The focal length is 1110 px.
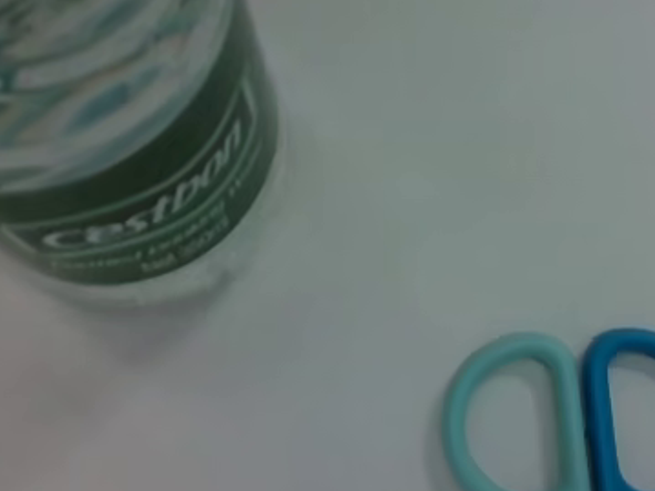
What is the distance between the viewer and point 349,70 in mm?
236

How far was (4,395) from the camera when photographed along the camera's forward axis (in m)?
0.223

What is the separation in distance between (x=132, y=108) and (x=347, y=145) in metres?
0.094

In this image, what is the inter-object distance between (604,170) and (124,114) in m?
0.118

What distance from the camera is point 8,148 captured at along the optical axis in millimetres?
137

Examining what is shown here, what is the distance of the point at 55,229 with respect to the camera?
16.5cm

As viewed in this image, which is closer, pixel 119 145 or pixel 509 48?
pixel 119 145

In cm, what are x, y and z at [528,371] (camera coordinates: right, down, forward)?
(3.9, 2.5, 21.7)

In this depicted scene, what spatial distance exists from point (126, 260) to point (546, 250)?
0.086 meters

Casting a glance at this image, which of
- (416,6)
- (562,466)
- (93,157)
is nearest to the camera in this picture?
(93,157)

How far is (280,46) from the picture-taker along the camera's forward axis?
23.9 cm

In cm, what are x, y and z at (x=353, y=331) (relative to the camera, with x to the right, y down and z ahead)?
(0.5, 1.7, 22.1)

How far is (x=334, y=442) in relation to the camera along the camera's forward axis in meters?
0.216

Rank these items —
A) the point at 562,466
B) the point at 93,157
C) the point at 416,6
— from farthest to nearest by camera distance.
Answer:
the point at 416,6
the point at 562,466
the point at 93,157

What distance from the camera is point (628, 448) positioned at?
0.693 ft

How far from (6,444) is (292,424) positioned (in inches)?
2.18

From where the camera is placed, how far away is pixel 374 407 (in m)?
0.217

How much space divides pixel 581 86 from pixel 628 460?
77 millimetres

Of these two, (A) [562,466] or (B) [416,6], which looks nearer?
(A) [562,466]

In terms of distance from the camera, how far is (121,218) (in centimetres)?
16.7

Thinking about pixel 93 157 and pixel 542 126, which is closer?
pixel 93 157

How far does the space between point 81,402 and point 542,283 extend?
9.4 cm

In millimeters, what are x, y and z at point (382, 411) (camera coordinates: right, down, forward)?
(11, 32, 217)
